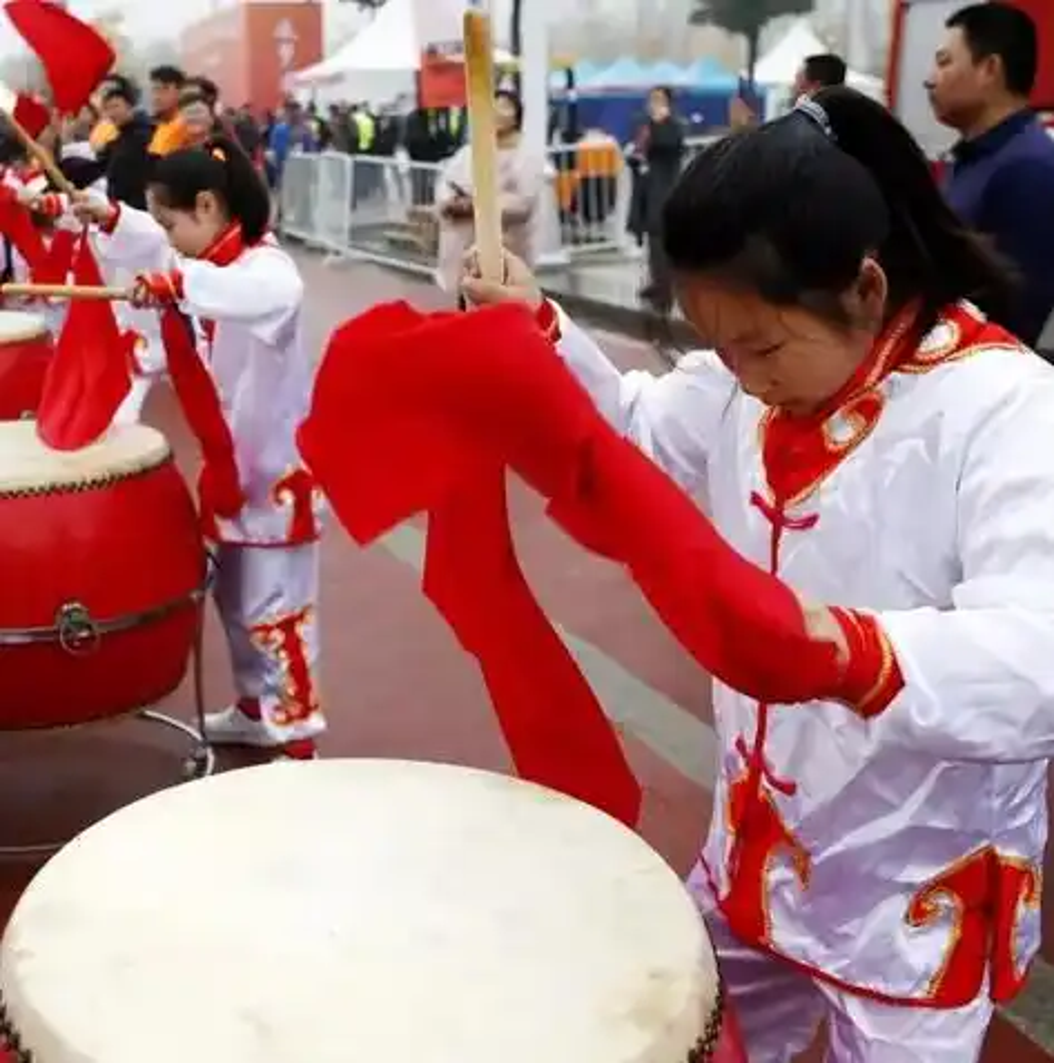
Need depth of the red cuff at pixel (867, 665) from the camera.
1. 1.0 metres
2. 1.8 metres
2.
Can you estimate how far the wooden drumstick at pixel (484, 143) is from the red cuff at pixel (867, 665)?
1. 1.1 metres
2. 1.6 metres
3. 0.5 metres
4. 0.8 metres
3.
